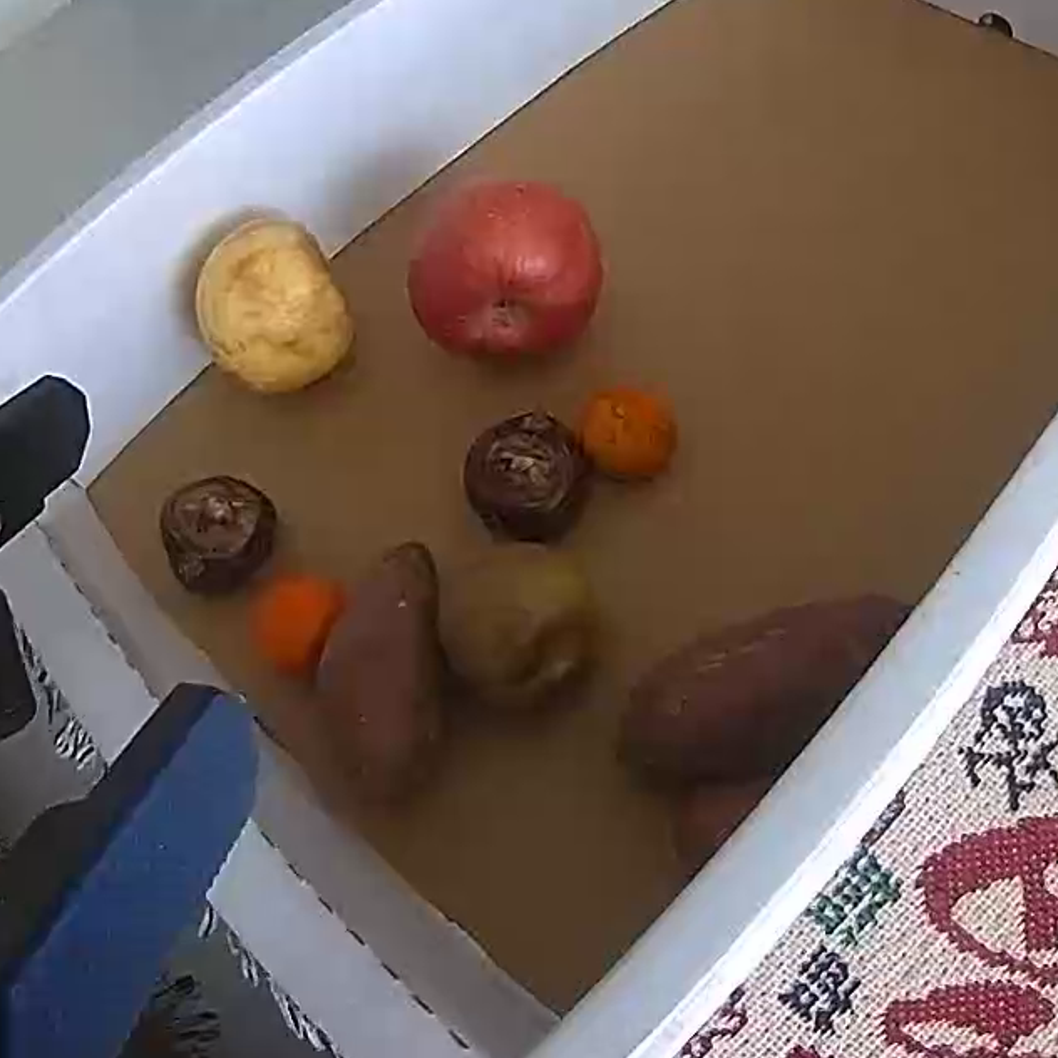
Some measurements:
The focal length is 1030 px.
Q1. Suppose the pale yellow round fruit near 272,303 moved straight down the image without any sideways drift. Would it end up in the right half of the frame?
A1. no

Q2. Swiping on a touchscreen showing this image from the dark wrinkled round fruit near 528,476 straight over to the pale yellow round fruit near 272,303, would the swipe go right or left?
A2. left

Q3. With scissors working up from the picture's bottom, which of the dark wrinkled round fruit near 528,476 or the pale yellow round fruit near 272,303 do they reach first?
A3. the dark wrinkled round fruit

